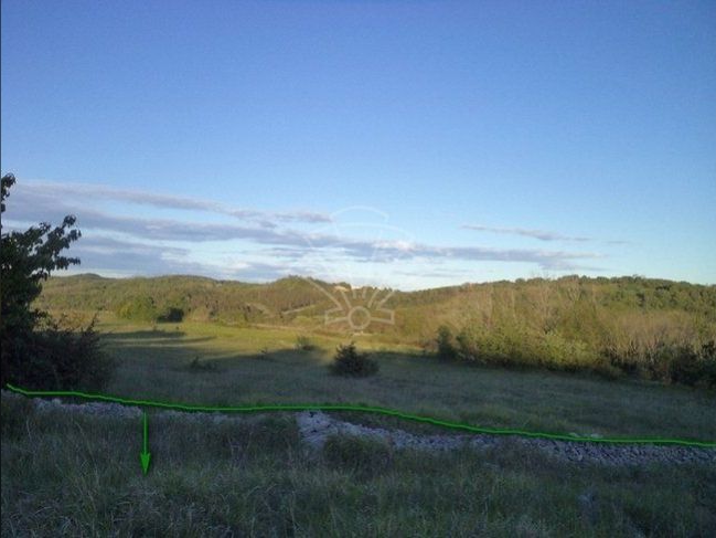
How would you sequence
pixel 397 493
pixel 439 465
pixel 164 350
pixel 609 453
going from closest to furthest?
pixel 397 493 → pixel 439 465 → pixel 609 453 → pixel 164 350

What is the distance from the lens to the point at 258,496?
146 inches

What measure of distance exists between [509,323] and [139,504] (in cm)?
626

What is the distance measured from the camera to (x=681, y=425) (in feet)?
24.1

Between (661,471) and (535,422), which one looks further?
(535,422)

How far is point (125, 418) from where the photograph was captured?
601 cm

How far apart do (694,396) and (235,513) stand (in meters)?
6.83

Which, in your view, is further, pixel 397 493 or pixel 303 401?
pixel 303 401

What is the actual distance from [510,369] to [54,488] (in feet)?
20.6

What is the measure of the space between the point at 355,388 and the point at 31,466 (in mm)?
4581

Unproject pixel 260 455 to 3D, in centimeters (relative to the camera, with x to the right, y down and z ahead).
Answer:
(-82, 157, 533)

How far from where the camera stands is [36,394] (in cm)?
720

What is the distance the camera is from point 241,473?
4107mm

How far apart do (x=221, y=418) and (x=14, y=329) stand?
2703 millimetres

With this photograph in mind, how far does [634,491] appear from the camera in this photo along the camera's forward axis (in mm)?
4967

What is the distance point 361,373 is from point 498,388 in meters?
1.81

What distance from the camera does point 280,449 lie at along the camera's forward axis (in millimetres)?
5744

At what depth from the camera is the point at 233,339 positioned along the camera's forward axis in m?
8.72

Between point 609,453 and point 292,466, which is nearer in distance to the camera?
point 292,466

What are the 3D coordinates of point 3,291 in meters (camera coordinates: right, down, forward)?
(-3.73, 0.23, 6.67)

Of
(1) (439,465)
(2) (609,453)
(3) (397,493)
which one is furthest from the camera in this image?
(2) (609,453)

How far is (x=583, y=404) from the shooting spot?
794 centimetres

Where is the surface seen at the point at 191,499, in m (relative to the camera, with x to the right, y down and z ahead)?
(-0.94, 1.30, 3.56)
